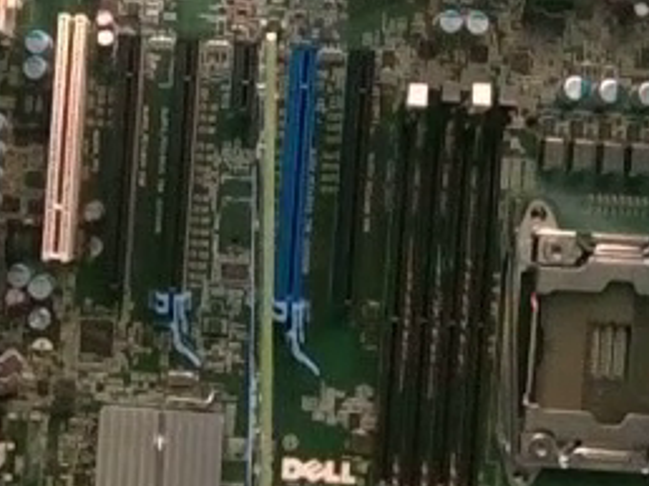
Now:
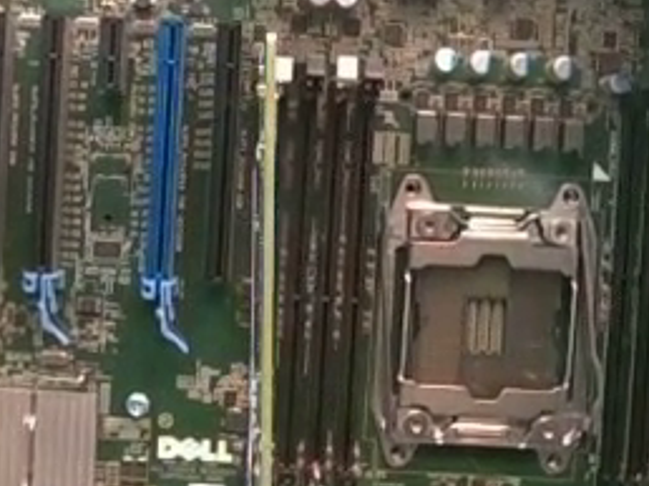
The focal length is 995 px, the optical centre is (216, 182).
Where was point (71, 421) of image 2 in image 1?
[199, 442]
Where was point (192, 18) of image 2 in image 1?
[322, 43]
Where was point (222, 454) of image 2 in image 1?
[346, 476]
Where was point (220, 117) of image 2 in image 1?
[350, 141]
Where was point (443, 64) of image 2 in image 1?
[573, 92]
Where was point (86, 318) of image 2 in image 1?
[212, 339]
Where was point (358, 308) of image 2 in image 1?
[483, 332]
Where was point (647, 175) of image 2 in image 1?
out of view
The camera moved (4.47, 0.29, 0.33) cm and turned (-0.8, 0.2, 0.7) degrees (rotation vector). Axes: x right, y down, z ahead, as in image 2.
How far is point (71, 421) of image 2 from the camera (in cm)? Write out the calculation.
Match in image 1: (199, 442)
Lens distortion: small
Corrected for the turn = (199, 442) rotated by (0.8, -0.2, -0.7) degrees = (199, 427)
Disparity in x = 199 - 71 = 128 px
Pixels from centre = 199 - 216 = -17 px
Depth = (focal length * move right - pixels from centre * move ahead) / disparity = (995 * 4.47 - (-17) * 0.33) / 128 = (4447.65 - (-5.61)) / 128 = 4453.26 / 128 = 34.8 cm
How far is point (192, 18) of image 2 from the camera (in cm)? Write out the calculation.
Match in image 1: (322, 43)
Lens distortion: small
Corrected for the turn = (322, 43) rotated by (0.8, -0.2, -0.7) degrees = (317, 28)
Disparity in x = 317 - 192 = 125 px
Pixels from centre = 317 - 216 = 101 px
Depth = (focal length * move right - pixels from centre * move ahead) / disparity = (995 * 4.47 - 101 * 0.33) / 125 = (4447.65 - 33.33) / 125 = 4414.32 / 125 = 35.3 cm
